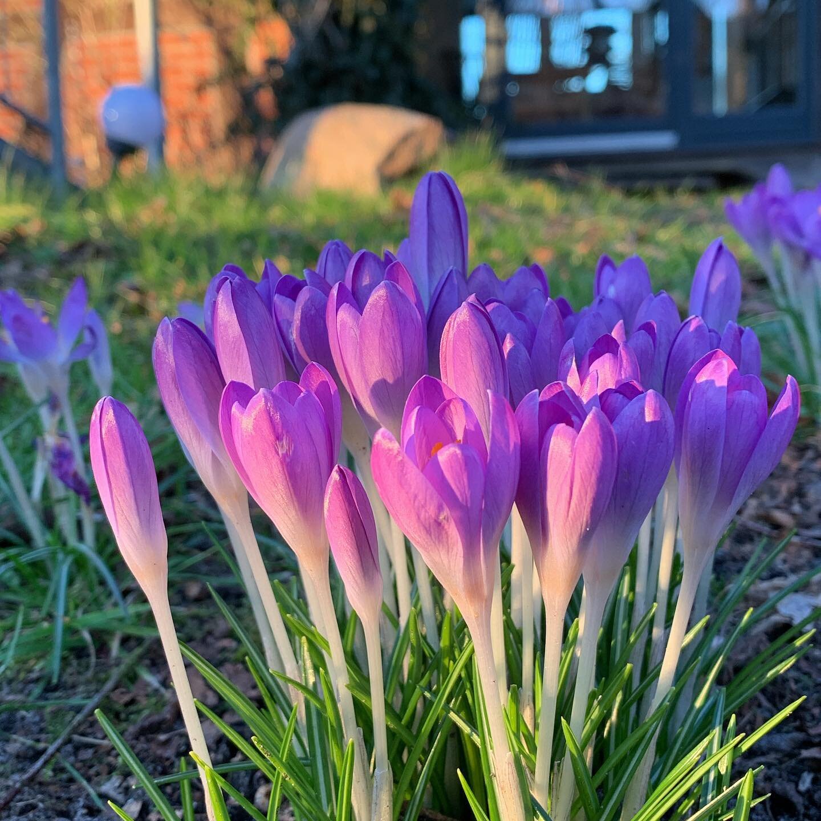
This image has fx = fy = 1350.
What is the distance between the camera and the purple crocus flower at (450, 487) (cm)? 21.8
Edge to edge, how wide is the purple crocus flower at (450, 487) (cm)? 2.2
